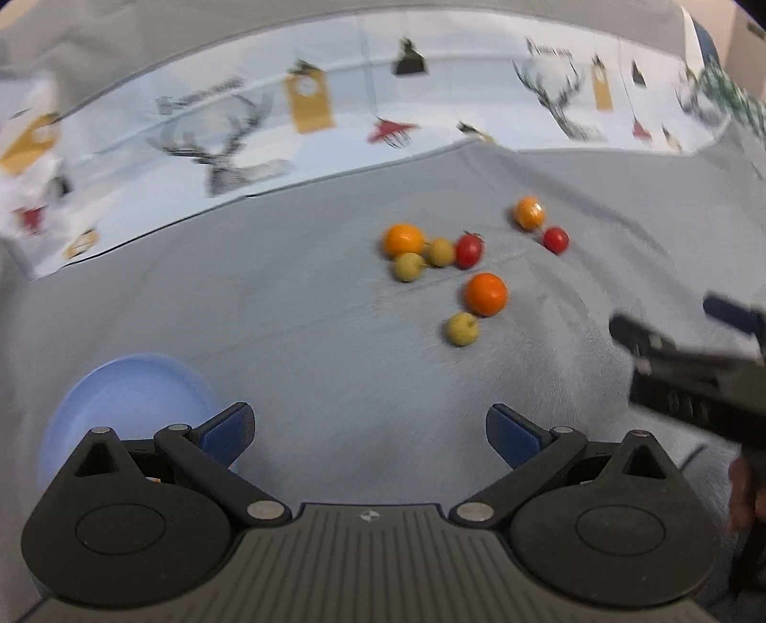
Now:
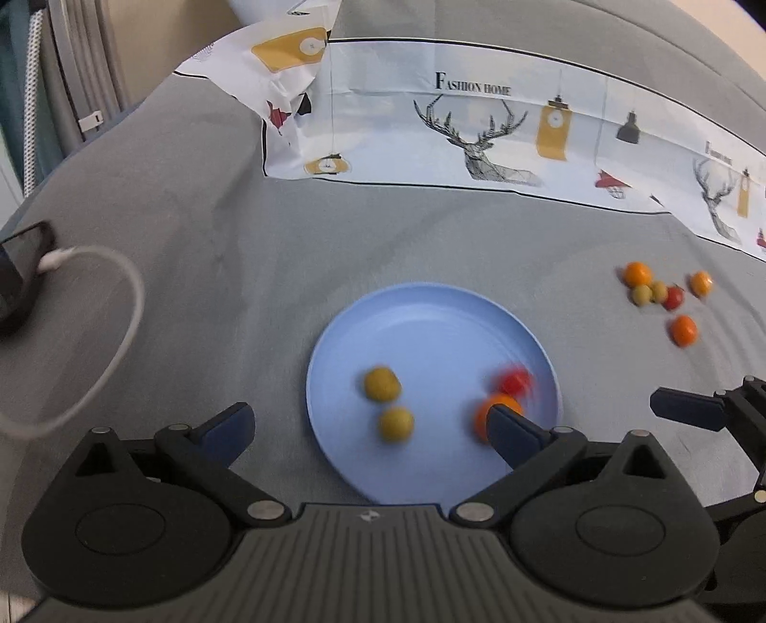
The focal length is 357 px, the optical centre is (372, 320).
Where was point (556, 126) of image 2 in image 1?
[311, 94]
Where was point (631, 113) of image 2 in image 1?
[403, 41]
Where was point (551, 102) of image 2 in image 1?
[293, 71]
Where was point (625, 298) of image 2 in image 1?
[385, 277]
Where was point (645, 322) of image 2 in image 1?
[418, 301]
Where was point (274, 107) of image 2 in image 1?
[27, 209]
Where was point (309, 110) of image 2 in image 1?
[69, 188]
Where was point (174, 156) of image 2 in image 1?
out of view
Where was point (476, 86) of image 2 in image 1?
[203, 94]
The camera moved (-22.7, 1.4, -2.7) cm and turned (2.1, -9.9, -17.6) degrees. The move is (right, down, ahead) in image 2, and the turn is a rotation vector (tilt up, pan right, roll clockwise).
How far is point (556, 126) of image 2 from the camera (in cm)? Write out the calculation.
In image 1: (311, 94)
Lens distortion: too large to triangulate
Depth ~ 48.8 cm
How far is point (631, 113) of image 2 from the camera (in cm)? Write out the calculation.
In image 1: (403, 41)
Lens distortion: too large to triangulate
Depth ~ 43.6 cm
